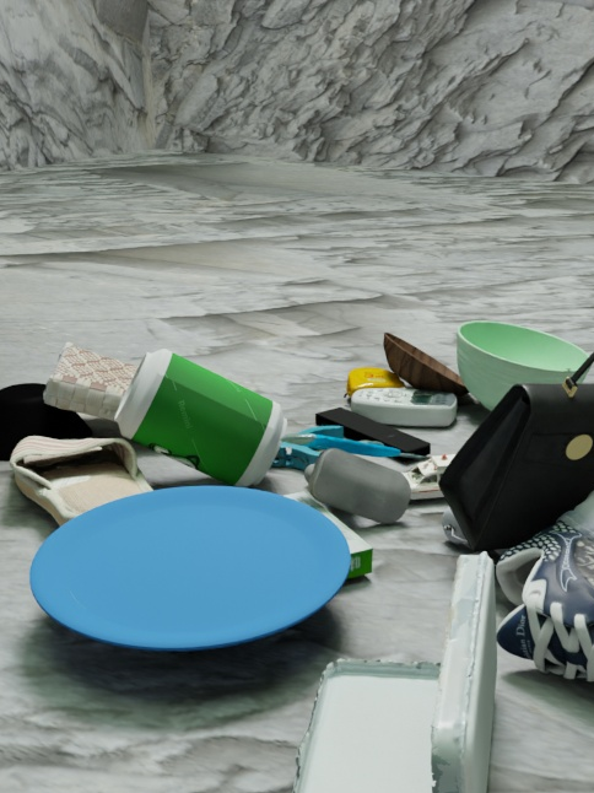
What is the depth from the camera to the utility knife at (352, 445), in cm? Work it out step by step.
Edges: (282, 442), (419, 454)
True span parallel to the image plane ≈ 12.4 cm
Span in the image = √((419 - 282)² + (454 - 442)²) = 138 px
Focal length ≈ 1130 px
Depth = focal length × true span / span in the image = 1130 × 12.4 / 138 = 101.5 cm
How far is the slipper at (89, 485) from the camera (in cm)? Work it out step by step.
Edges: (15, 484), (150, 484)
True span parallel to the image plane ≈ 11.8 cm
Span in the image = 150 - 15 = 135 px
Depth = focal length × true span / span in the image = 1130 × 11.8 / 135 = 98.8 cm
